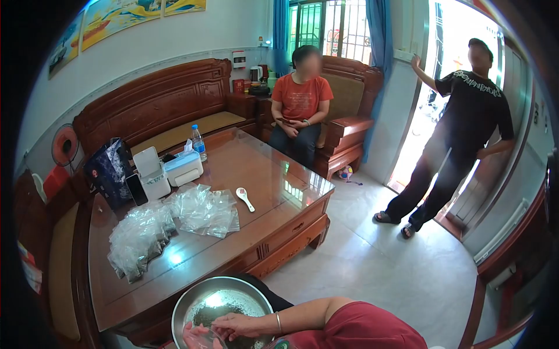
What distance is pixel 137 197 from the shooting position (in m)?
0.922

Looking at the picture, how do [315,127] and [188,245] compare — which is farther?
[315,127]

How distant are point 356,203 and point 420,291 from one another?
971 millimetres

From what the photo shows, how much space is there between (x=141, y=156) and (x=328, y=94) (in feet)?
4.530

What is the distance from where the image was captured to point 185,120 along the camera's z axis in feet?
5.714

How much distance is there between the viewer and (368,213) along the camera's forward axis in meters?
1.467

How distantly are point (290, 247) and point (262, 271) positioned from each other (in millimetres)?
173

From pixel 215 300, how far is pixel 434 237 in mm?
1881

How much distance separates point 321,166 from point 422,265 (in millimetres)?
1195

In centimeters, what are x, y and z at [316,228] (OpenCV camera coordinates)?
(15.9, 19.4, 94.1)

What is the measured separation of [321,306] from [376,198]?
4.922 ft

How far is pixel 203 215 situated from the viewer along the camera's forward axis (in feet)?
2.105

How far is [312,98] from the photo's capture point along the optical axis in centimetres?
128.8

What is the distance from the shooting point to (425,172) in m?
1.046

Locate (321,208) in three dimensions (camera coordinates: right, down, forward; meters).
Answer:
(0.168, 0.078, 0.876)

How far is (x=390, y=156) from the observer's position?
1.563 m

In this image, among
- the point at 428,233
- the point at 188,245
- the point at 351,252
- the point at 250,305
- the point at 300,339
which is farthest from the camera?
the point at 428,233

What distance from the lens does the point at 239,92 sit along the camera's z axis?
7.152ft

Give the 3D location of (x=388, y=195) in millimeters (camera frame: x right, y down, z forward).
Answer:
(1042, 33, 1637)

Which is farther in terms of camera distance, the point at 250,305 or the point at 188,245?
the point at 188,245

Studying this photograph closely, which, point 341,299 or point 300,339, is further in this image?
point 341,299

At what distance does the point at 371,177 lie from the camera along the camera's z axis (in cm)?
187.6

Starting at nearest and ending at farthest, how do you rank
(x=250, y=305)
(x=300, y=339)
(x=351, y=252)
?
(x=300, y=339) < (x=250, y=305) < (x=351, y=252)
